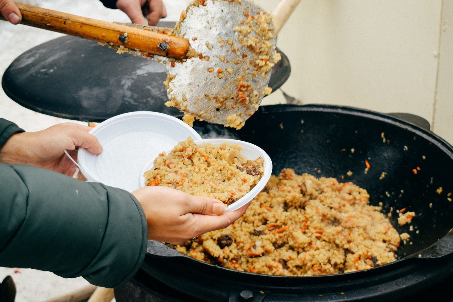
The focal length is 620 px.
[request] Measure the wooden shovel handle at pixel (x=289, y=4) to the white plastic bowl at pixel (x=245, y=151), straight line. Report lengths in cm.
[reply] 53.4
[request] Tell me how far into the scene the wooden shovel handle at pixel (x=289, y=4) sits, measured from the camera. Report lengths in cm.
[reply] 146.0
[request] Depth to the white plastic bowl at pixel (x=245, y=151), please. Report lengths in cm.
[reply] 106.1
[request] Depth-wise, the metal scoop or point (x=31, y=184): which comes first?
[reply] point (x=31, y=184)
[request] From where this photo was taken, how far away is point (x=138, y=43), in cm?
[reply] 98.0
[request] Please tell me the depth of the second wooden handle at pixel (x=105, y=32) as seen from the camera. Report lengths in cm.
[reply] 96.6
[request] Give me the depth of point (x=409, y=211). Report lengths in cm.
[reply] 118.4
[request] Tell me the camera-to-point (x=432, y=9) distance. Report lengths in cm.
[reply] 133.3
